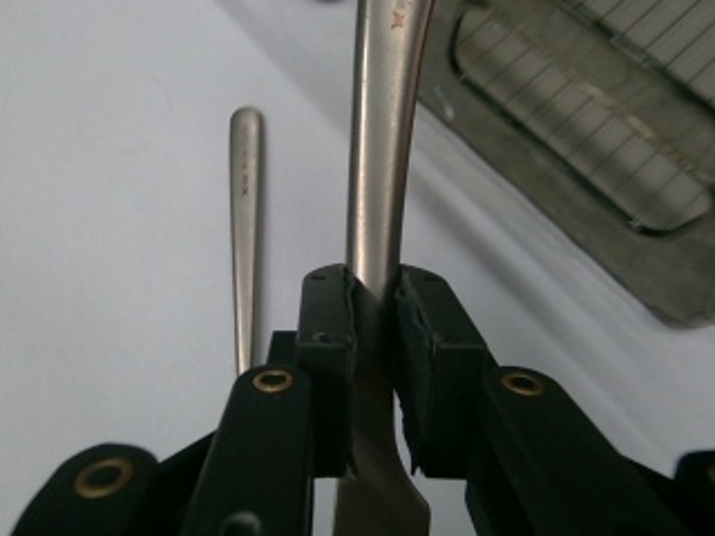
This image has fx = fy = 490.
depth reading for the point at (691, 376): 6.5 in
the point at (213, 139) / the point at (369, 385) distance: 5.4 in
estimated depth of the point at (517, 309): 6.7 in
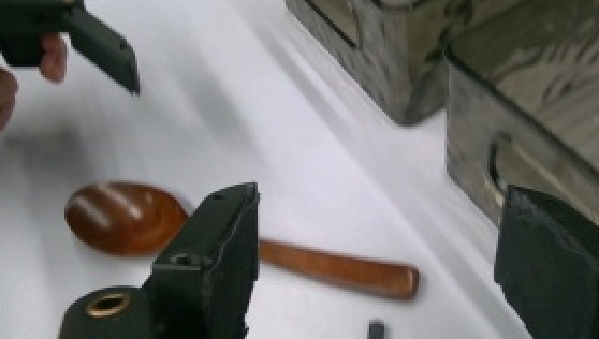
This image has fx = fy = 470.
depth reading for the point at (71, 78): 14.0 in
the point at (595, 131) / the point at (368, 59) distance: 4.7 in
estimated depth of the point at (595, 131): 8.6 in
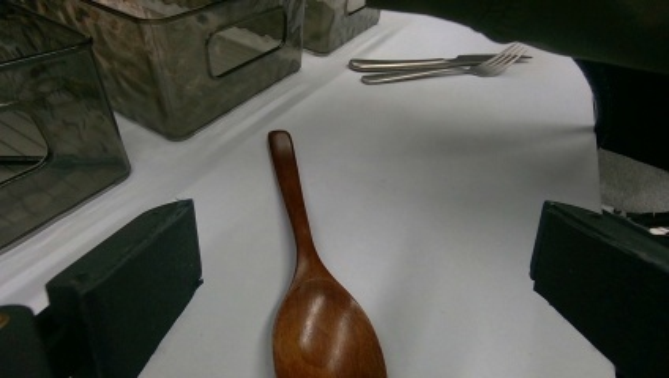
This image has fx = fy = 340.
depth reading for the point at (38, 76): 5.4 in
the point at (483, 203) / the point at (155, 183) distance: 8.0 in
estimated depth of the point at (156, 188): 7.7 in
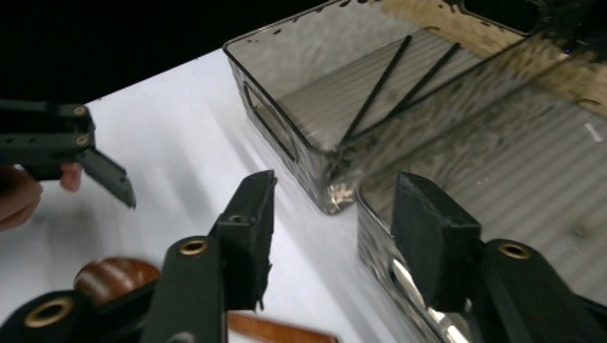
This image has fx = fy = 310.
depth reading for the point at (506, 176): 9.3 in
the point at (370, 163) / the point at (463, 183) distance: 3.4 in
estimated depth of the point at (370, 163): 8.2 in
